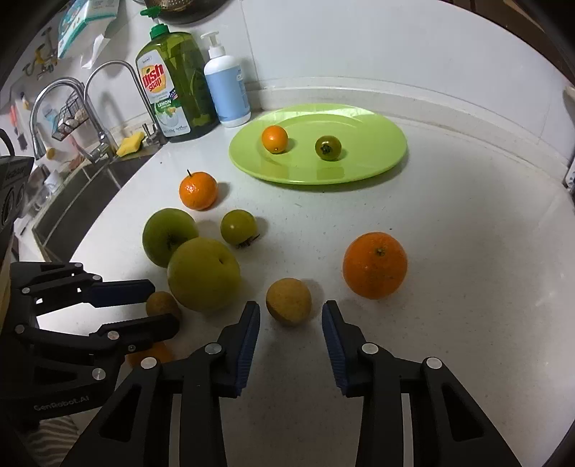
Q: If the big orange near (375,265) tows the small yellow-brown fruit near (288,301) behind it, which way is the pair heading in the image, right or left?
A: Right.
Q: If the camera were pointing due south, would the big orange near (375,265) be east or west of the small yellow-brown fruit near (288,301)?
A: West.
